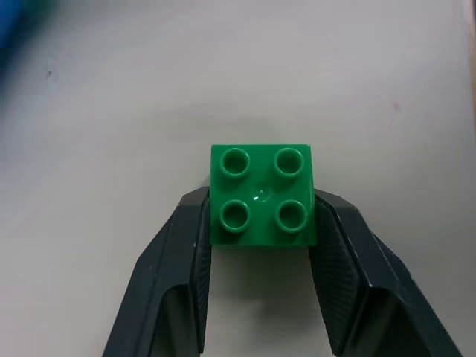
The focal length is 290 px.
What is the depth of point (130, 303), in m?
0.059
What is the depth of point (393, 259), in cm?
6.4
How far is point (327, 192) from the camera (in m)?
0.096
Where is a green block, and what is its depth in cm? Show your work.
Location: (261, 195)
Edge pixels: (210, 195), (314, 195)
Size in pixels = 314 − 210 = 104 px
Actual size ≈ 3.1 cm
Depth = focal length × actual size ÷ size in pixels = 290 × 3.1 ÷ 104 = 8.6 cm
